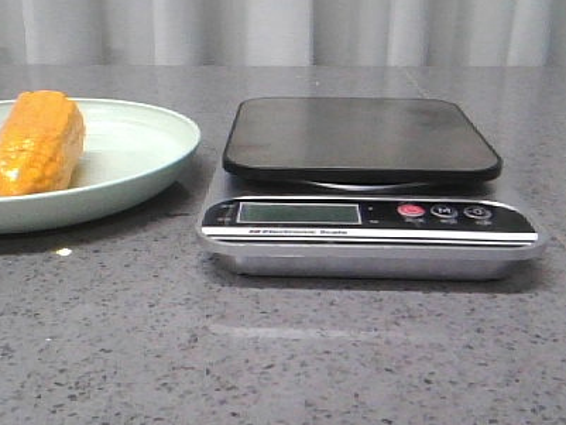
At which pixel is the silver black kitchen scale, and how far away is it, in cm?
(356, 188), 33.1 cm
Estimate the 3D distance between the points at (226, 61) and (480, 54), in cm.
30.2
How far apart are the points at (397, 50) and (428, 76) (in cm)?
7.8
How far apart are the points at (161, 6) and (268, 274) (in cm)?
53.5
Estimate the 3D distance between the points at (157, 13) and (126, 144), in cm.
33.8
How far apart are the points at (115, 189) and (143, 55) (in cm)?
53.6
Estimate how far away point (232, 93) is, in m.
0.856
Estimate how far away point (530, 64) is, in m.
0.762
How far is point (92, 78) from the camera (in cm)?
79.7
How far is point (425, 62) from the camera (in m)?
0.803
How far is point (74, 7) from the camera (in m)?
0.762
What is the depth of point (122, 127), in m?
0.471
